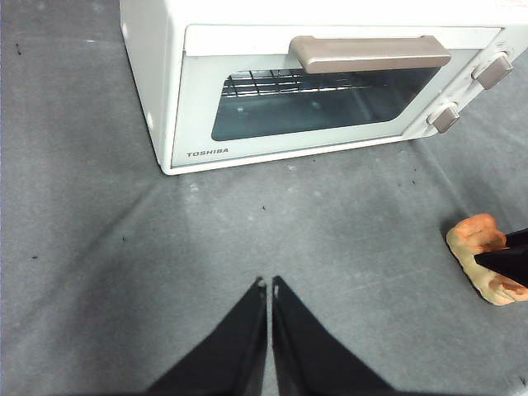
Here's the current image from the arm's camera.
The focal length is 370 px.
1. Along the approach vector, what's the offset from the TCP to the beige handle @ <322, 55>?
Roughly 16.3 cm
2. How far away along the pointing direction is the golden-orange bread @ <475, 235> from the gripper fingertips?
Roughly 27.3 cm
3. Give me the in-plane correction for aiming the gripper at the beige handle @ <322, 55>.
Right 3.6 cm and up 7.3 cm
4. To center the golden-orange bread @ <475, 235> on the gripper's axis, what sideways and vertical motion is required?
Right 23.4 cm and down 11.9 cm
